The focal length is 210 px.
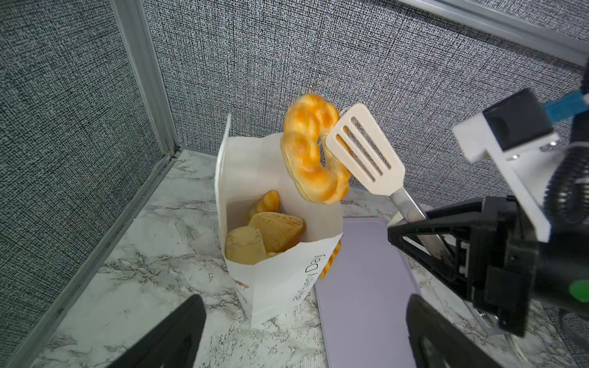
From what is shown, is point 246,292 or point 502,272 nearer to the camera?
point 502,272

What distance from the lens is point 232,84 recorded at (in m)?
0.543

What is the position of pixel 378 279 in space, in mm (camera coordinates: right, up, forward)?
(186, -213, 513)

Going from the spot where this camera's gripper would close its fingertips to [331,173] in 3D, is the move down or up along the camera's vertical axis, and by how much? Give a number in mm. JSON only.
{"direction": "up", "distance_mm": 64}

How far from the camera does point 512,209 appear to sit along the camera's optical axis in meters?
0.164

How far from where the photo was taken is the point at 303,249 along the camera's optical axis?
0.241 metres

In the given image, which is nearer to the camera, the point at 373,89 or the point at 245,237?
the point at 245,237

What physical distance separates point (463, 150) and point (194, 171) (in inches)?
24.65

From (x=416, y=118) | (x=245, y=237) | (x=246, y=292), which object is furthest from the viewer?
(x=416, y=118)

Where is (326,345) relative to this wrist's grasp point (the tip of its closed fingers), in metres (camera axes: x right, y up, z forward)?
(0.045, -0.240, 0.313)

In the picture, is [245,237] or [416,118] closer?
[245,237]

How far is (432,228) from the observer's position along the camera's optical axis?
7.10 inches

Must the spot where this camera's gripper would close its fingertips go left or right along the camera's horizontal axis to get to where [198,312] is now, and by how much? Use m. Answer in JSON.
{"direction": "left", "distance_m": 0.041}

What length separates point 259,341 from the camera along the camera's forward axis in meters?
0.391

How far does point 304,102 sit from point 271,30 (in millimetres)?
378

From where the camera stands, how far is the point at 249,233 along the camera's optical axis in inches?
13.15

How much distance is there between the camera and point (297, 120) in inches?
7.00

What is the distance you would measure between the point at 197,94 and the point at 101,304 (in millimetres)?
486

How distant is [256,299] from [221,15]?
1.716ft

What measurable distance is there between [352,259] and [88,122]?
639 mm

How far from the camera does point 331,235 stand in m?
0.289

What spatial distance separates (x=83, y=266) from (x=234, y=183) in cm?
38.6

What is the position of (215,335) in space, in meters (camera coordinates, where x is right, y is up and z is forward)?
(-0.164, -0.256, 0.382)

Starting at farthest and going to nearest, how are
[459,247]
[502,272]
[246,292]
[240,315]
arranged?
1. [240,315]
2. [246,292]
3. [459,247]
4. [502,272]

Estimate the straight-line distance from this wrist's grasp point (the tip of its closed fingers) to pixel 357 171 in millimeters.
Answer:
130

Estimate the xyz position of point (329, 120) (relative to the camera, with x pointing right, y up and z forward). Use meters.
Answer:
(0.024, 0.059, 0.191)

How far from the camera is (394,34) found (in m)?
0.445
